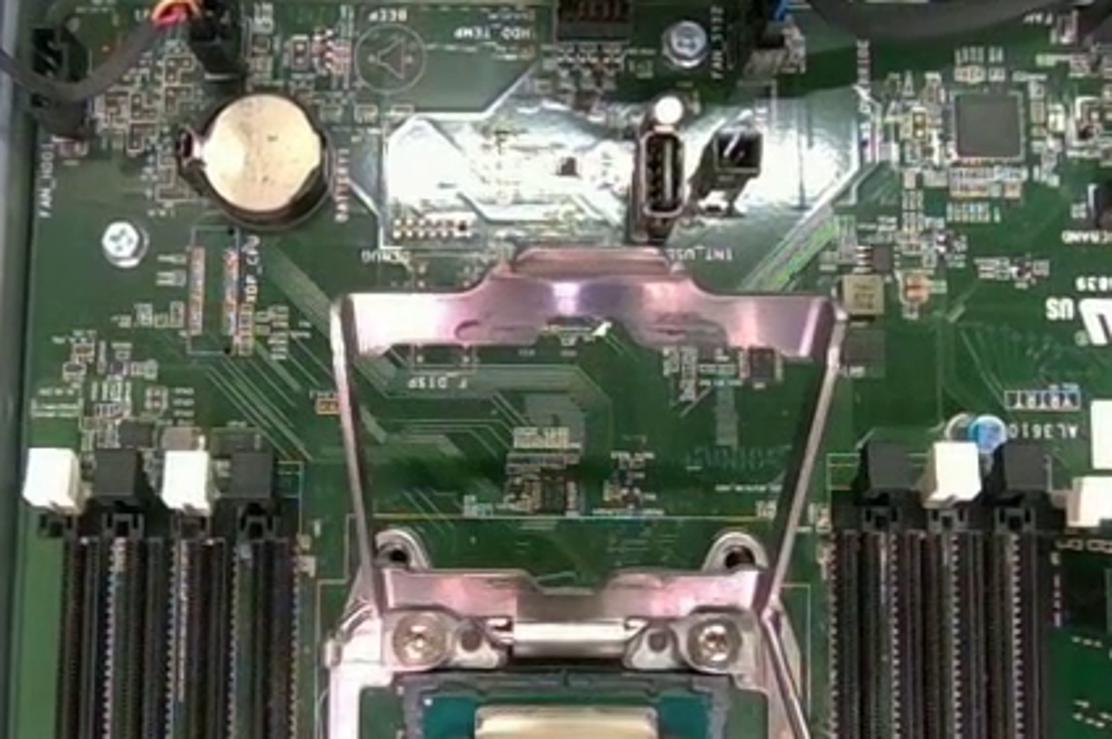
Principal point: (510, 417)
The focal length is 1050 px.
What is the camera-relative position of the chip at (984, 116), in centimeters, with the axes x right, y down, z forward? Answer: (8.1, -5.1, 17.7)
